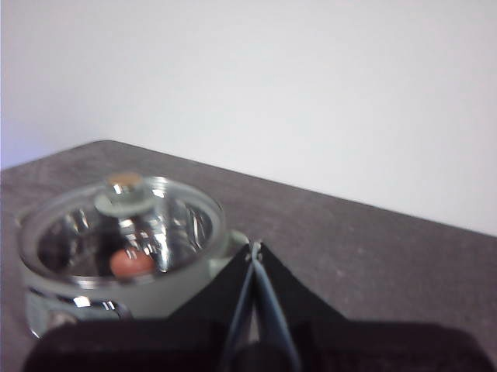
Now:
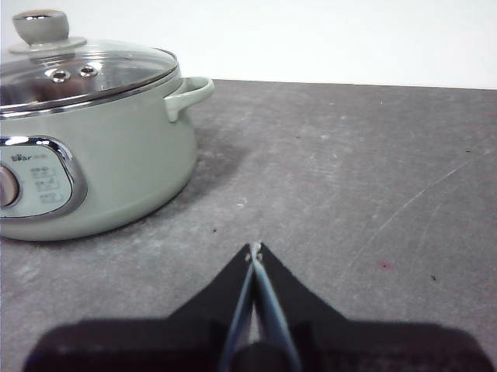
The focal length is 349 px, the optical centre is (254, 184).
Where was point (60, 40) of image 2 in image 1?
[137, 203]
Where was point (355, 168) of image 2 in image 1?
hidden
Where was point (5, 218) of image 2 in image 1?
hidden
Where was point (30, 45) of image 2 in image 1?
[113, 206]
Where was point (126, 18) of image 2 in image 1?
[183, 113]
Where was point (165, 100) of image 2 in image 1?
[210, 262]
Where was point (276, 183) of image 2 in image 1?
hidden
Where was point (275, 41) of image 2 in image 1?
[309, 157]
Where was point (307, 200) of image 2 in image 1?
hidden
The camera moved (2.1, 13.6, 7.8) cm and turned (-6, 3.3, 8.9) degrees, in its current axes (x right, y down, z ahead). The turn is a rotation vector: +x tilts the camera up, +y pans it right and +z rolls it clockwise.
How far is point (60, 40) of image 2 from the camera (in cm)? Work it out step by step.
Match in image 1: (137, 203)
Lens distortion: small
Without the rotation = (137, 203) rotated by (6, -3.3, -8.9) degrees = (116, 186)
Parallax in y = 186 - 40 = 146 px
Pixels from centre = 186 - 184 = 2 px
Depth = (focal length * move down - pixels from centre * move ahead) / parallax = (349 * 13.6 - 2 * 7.8) / 146 = (4746.4 - 15.6) / 146 = 4730.8 / 146 = 32.4 cm
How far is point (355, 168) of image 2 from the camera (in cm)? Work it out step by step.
Match in image 1: hidden, so can't triangulate
Depth by eye: about 43.6 cm
